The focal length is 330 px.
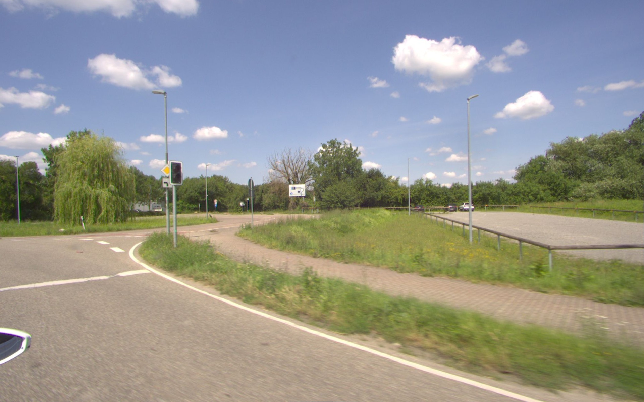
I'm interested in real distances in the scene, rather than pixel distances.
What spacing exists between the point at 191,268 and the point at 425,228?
23.4 m

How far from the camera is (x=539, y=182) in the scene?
64145mm

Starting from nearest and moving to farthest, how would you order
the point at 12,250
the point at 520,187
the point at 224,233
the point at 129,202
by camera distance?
the point at 12,250, the point at 224,233, the point at 129,202, the point at 520,187

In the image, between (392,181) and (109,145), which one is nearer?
(109,145)

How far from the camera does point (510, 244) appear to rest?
18334mm

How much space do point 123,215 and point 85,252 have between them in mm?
27127

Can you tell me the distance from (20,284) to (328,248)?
7.43 meters

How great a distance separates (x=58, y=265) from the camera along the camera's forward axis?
28.9 feet

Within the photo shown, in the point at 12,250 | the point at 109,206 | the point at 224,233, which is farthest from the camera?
the point at 109,206

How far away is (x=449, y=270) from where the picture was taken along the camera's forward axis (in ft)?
25.8

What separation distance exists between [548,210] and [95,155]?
5705 centimetres

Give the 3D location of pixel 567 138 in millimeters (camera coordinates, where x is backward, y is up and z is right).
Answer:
(-65039, 13065, 48329)

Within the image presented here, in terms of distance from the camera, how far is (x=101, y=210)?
108 feet

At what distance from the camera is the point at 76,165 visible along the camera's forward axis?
108 feet

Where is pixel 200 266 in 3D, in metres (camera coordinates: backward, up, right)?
(-7.73, -1.33, -2.87)

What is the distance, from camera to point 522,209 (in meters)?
52.0

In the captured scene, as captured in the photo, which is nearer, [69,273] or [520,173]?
[69,273]

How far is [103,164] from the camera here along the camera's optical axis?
33.3m

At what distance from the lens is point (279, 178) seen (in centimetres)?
7803

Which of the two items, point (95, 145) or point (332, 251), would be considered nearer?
point (332, 251)

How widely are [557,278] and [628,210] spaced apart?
40702 mm

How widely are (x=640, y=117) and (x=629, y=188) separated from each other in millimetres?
21260

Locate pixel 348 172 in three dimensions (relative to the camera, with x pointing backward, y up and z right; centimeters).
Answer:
(-7430, 748, 593)
